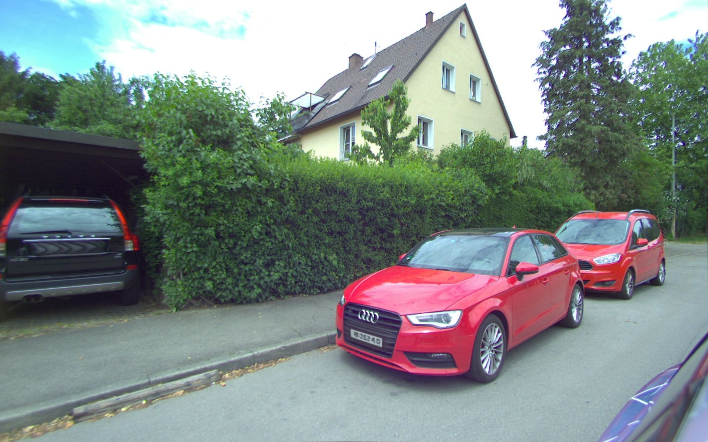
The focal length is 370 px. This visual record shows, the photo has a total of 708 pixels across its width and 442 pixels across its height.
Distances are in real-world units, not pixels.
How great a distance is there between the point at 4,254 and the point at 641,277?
35.1ft

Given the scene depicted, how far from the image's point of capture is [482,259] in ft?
17.3

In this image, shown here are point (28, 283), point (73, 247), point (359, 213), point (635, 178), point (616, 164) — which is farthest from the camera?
point (635, 178)

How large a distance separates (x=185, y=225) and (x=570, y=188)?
13.0 meters

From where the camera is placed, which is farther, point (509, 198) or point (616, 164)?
point (616, 164)

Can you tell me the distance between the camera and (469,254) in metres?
5.51

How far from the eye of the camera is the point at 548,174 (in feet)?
37.9

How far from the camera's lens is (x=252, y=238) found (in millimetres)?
5756

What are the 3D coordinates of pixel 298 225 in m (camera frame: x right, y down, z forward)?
(-0.88, 0.14, 6.31)

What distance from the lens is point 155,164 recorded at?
496cm

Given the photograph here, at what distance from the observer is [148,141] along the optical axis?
5.34m

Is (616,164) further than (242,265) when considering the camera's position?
Yes

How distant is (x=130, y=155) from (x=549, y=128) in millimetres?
17627

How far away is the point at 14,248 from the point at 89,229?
104 centimetres

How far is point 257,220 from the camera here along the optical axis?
572cm

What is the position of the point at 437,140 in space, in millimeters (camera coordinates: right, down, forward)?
(4079, -3378, 16889)

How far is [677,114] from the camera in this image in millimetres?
27535

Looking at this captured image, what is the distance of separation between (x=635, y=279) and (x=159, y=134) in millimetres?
8876

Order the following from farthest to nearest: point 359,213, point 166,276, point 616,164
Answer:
point 616,164
point 359,213
point 166,276

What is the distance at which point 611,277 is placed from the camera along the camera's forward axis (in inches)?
274

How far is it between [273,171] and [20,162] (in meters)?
4.38

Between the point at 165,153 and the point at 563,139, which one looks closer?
the point at 165,153

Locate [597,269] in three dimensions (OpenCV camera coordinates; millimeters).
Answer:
(3962, 814, 5832)
